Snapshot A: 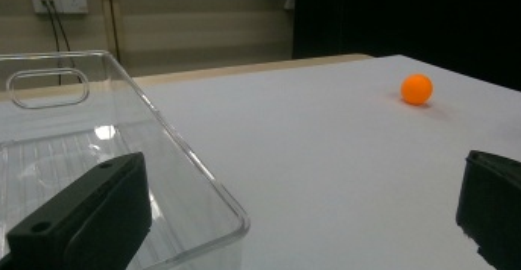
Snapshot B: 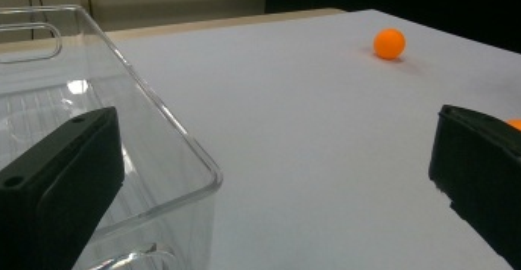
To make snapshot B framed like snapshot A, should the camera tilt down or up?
up
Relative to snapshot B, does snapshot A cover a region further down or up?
up
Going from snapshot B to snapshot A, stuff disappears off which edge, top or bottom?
bottom
